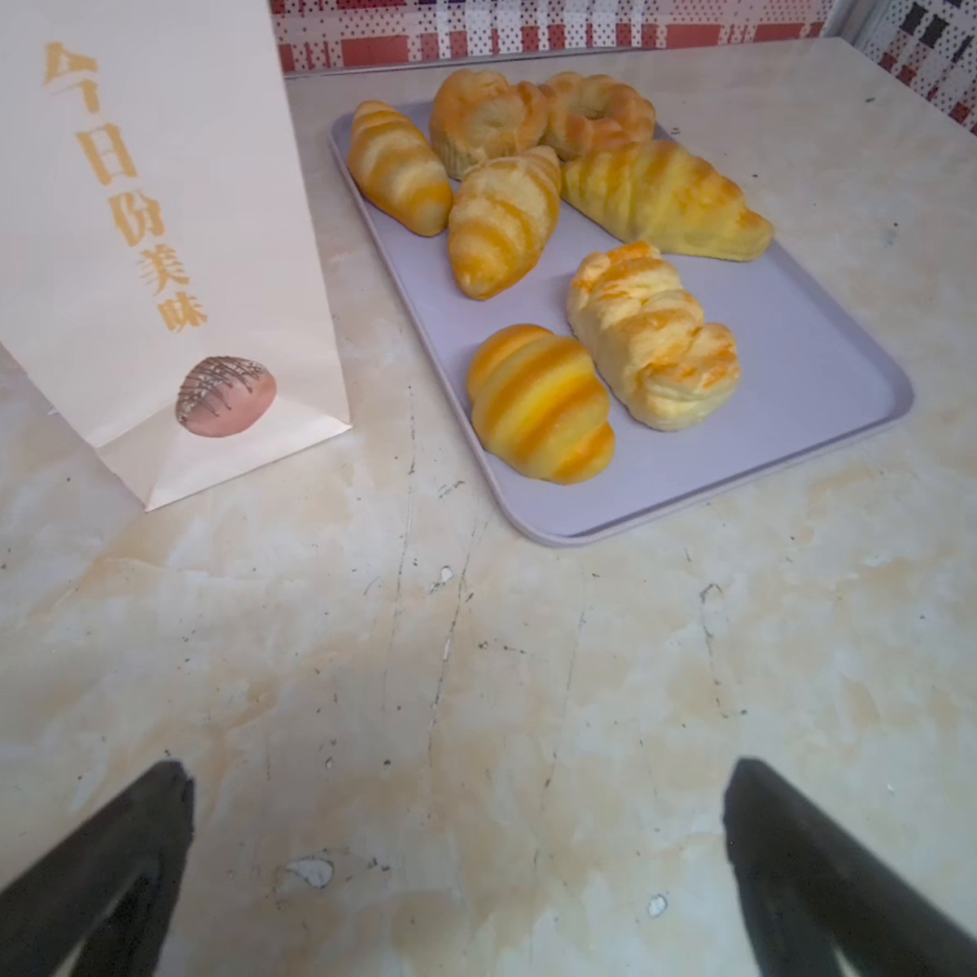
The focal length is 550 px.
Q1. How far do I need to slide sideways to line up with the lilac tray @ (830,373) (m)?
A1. Right by 0.235 m.

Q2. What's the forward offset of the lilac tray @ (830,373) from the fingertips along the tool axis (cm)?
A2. 26.8 cm.

